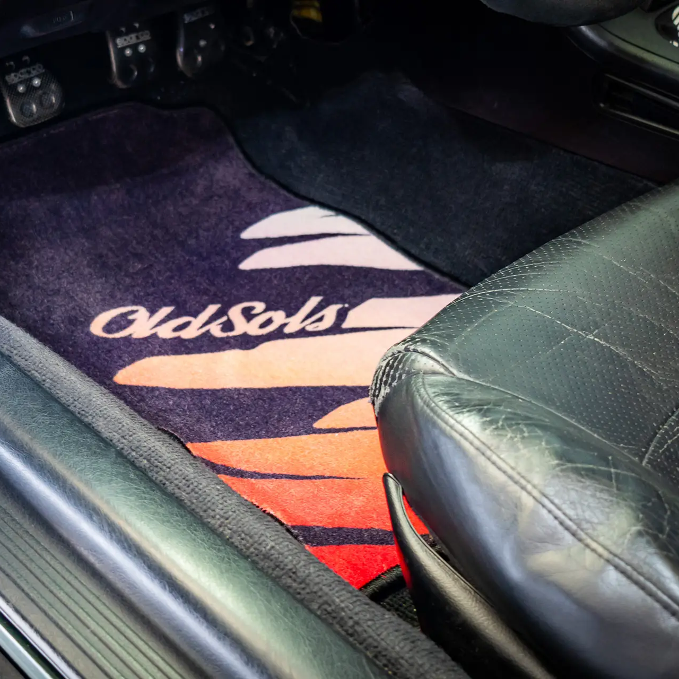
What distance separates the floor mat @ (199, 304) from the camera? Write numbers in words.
One hundred fourteen centimetres.

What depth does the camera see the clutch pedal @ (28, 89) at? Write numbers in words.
One hundred fourteen centimetres.

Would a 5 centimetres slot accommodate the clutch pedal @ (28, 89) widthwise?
No.

